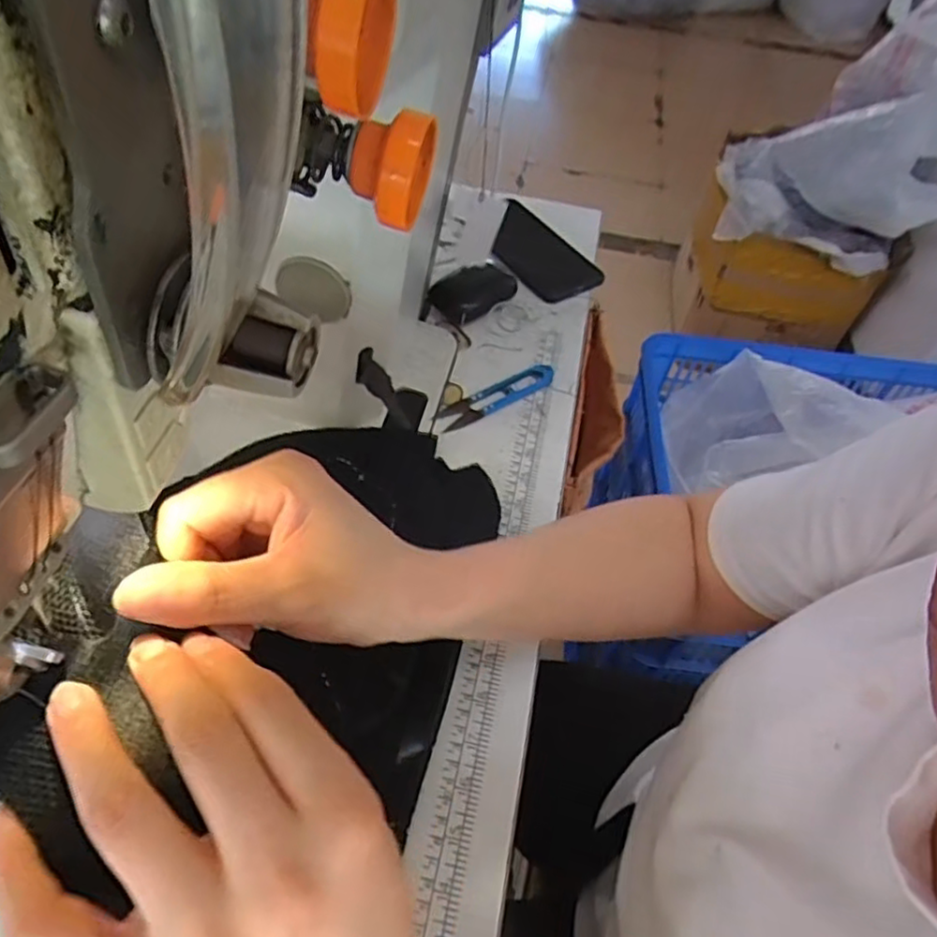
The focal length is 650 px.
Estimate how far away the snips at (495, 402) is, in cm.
57.0
